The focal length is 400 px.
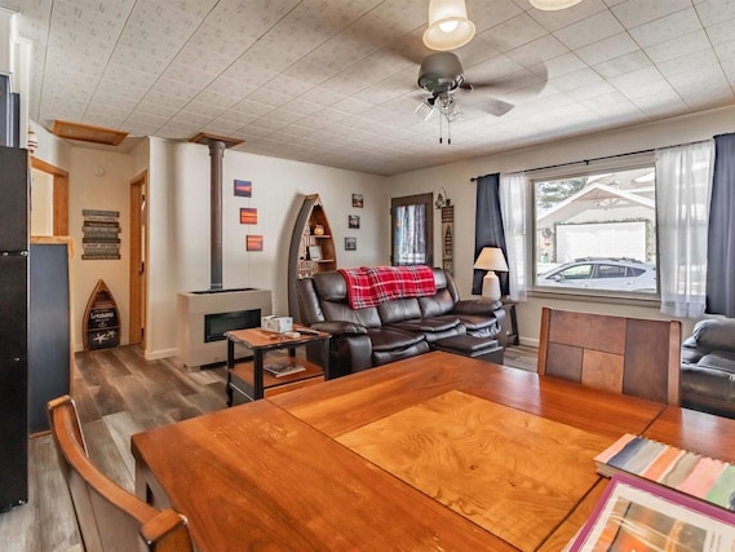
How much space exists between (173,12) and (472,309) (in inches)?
147

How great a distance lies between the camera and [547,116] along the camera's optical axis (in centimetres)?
385

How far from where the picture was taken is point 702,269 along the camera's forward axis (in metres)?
3.67

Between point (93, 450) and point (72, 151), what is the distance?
398 centimetres

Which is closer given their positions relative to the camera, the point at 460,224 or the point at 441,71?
the point at 441,71

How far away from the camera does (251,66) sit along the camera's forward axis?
2868mm

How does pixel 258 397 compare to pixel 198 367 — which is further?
pixel 198 367

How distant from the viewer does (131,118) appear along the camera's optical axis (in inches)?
155

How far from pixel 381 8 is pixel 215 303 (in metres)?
3.27

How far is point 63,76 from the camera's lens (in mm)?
3035

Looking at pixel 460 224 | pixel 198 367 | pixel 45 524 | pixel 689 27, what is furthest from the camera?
pixel 460 224

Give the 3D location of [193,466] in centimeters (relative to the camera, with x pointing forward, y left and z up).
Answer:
(82, 35, -38)

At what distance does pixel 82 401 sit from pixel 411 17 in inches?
146

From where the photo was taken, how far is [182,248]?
480 centimetres

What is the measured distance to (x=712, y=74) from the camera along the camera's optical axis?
288 centimetres

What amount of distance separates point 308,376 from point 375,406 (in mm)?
2040

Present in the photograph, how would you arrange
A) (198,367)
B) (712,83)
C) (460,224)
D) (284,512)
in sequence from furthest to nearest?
(460,224) → (198,367) → (712,83) → (284,512)

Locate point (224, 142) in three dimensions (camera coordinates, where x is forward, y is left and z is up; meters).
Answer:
(4.74, 1.66, 1.54)

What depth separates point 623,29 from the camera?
2338 mm

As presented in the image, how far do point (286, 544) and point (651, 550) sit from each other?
52 cm

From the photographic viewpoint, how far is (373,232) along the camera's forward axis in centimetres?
681

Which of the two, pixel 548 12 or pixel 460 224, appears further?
pixel 460 224

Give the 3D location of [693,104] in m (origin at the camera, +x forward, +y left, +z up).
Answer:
(3.47, -2.87, 1.52)
